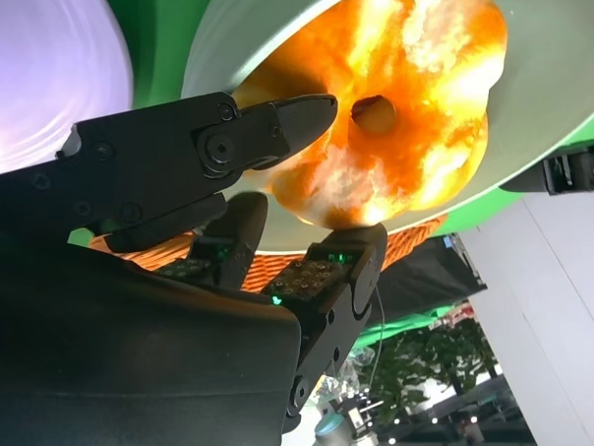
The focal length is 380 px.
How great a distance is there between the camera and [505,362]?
7.674 ft

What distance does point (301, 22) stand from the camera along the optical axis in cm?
9.2

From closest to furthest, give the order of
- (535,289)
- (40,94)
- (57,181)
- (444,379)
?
(57,181), (40,94), (535,289), (444,379)

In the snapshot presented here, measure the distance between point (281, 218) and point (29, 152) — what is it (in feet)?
0.462

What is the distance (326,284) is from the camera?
0.112 metres

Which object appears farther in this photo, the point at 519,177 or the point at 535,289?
the point at 535,289

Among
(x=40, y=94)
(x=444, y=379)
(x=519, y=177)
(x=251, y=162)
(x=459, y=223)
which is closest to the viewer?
(x=251, y=162)

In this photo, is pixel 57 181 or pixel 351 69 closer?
pixel 57 181

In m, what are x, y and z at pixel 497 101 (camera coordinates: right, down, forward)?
(0.108, -0.066, 0.202)

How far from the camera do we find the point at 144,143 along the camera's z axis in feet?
0.241

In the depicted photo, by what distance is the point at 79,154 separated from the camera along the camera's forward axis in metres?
0.067

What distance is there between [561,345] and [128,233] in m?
2.534

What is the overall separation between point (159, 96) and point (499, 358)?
107.22 inches

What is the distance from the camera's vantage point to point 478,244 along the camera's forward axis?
8.011ft

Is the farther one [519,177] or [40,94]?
[519,177]

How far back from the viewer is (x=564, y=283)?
198.5 centimetres

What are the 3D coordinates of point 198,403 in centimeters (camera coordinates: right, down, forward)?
(-1.6, 3.0, 6.3)

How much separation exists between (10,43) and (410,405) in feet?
14.146

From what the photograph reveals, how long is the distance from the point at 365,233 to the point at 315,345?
6.1 centimetres

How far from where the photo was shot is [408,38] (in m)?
0.128

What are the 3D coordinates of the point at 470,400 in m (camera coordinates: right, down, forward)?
(2.401, 2.451, 5.210)

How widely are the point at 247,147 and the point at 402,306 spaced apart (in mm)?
1004

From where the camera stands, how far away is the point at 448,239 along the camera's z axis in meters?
1.144
